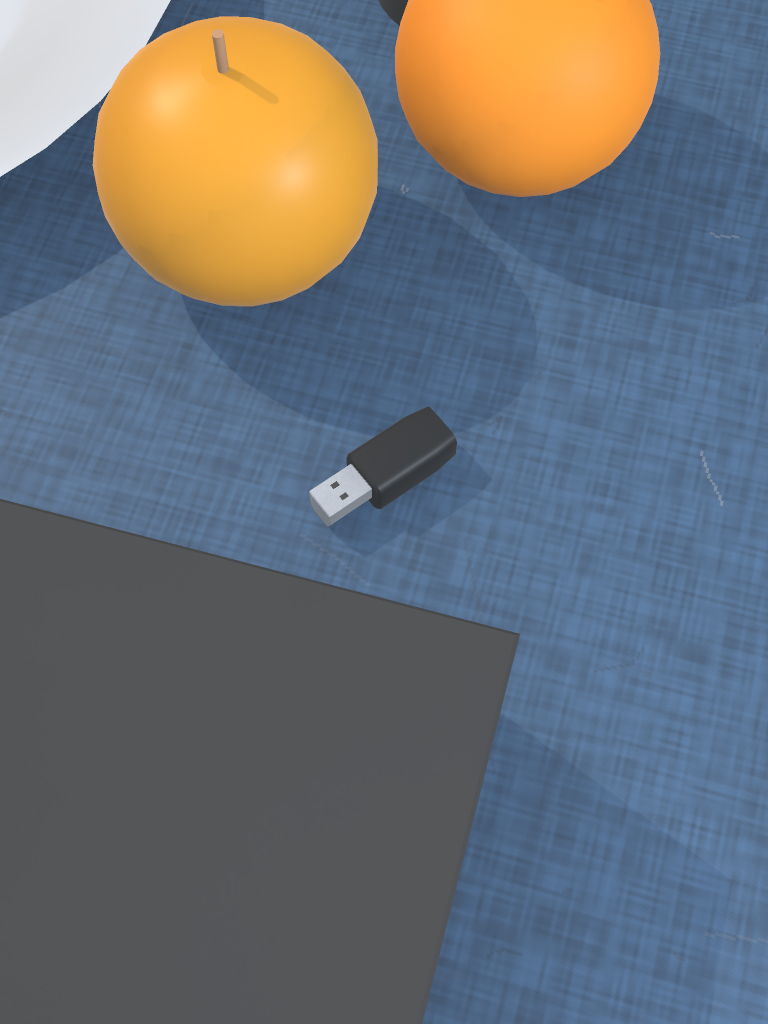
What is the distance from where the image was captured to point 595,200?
0.35m

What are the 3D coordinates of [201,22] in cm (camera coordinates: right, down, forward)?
(-4.1, -11.0, 30.0)

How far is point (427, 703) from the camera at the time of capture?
239mm

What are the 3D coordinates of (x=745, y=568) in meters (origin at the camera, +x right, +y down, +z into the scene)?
(0.082, 0.013, 0.304)

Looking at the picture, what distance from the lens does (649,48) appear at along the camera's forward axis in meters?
0.31

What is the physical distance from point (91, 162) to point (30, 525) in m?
0.14

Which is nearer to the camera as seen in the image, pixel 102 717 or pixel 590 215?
pixel 102 717

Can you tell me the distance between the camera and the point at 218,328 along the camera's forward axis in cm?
33.2

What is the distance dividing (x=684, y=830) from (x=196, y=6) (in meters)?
0.26

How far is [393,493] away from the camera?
30.6cm

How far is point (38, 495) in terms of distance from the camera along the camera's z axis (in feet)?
1.02

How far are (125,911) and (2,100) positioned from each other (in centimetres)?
22.3

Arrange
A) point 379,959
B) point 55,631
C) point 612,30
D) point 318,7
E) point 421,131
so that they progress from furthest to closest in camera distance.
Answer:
point 318,7 > point 421,131 > point 612,30 > point 55,631 > point 379,959

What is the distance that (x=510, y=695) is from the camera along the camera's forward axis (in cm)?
29.1

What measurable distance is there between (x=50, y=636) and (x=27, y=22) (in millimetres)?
204

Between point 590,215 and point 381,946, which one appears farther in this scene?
point 590,215

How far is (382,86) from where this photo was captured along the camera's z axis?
36.6cm
